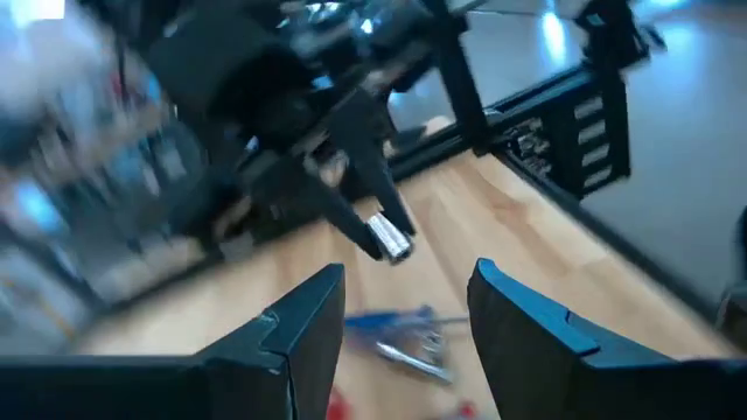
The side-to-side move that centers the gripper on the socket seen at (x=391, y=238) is 0.3 centimeters to the left.
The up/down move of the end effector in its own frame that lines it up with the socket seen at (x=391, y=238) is 2.2 centimeters down.
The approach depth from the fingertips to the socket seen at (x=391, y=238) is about 8.0 centimeters.
